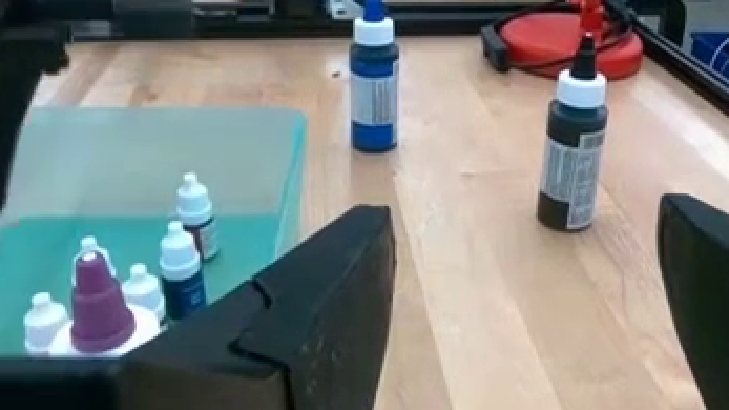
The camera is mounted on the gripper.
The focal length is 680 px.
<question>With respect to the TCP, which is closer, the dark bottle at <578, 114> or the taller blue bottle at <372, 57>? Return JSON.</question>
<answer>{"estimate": "dark bottle"}</answer>
